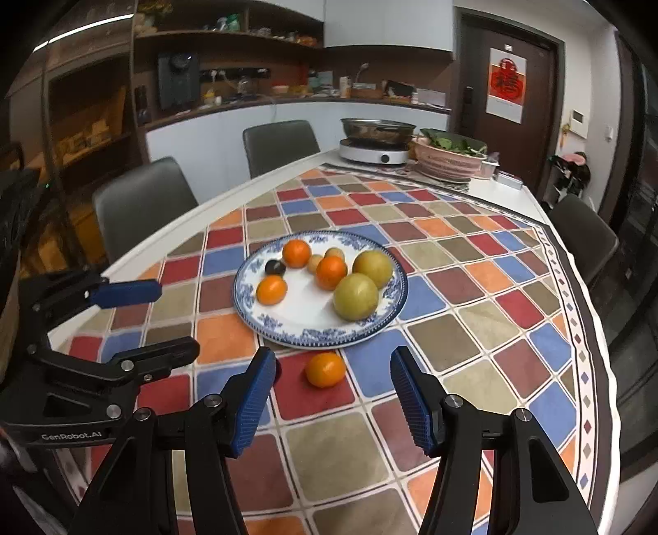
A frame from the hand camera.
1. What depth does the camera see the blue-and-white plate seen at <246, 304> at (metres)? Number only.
0.279
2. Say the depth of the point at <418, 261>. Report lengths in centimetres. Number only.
36.5
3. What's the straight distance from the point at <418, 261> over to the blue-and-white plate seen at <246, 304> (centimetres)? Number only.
24.9
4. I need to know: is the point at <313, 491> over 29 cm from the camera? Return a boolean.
False
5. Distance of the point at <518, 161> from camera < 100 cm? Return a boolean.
False
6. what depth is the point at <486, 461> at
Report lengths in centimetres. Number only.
15.1
